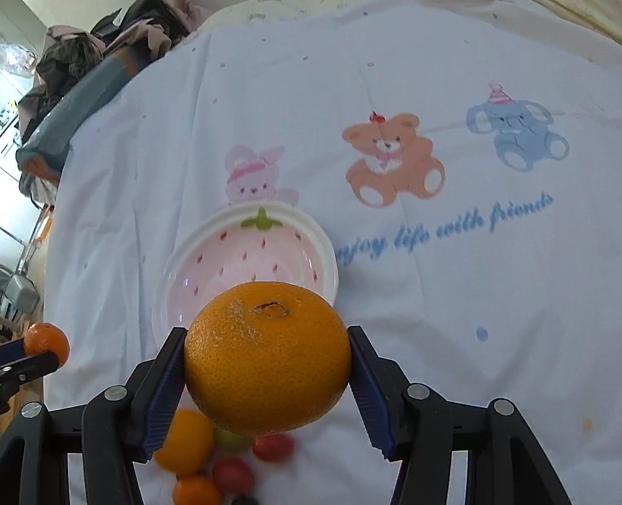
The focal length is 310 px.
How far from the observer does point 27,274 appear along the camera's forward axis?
1.600 metres

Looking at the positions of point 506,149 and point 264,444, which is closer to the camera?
point 264,444

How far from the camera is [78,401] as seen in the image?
26.8 cm

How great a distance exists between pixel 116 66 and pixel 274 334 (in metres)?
0.876

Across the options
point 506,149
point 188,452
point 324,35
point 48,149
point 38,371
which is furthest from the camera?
point 324,35

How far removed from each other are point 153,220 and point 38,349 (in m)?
0.260

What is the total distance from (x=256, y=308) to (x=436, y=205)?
0.750 feet

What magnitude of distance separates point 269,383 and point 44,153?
57.5cm

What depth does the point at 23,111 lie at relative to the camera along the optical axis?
50.7cm

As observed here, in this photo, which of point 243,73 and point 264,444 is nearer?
point 264,444

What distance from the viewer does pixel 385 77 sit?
385 mm

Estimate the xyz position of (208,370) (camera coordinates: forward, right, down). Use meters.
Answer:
(0.088, -0.031, 0.037)

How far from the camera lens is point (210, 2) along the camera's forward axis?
1.009 m

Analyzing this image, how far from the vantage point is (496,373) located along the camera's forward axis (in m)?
0.188

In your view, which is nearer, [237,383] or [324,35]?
[237,383]

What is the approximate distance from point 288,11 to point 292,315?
87.2 cm

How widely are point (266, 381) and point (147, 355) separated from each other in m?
0.269

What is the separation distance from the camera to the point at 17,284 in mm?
1248

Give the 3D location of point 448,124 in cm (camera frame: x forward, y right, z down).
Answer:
(31.3, 16.4, -14.7)

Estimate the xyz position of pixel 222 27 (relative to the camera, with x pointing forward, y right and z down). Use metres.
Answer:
(0.633, -0.209, -0.599)

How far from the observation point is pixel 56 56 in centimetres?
48.4

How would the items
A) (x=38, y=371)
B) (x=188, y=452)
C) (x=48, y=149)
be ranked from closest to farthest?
(x=38, y=371) < (x=188, y=452) < (x=48, y=149)

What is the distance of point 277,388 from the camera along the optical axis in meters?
0.086
